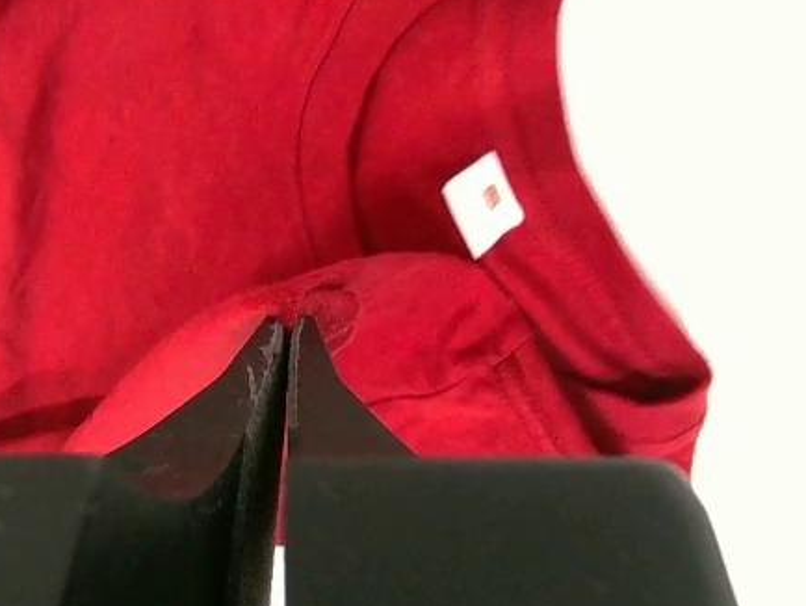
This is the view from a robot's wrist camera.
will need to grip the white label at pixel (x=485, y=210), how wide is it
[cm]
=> Maybe 2.1cm.
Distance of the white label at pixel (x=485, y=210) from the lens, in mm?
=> The depth is 243mm.
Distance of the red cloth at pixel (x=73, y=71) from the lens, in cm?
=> Depth: 27.4cm.
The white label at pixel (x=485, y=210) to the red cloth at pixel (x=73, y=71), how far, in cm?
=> About 16.1cm, straight-line.
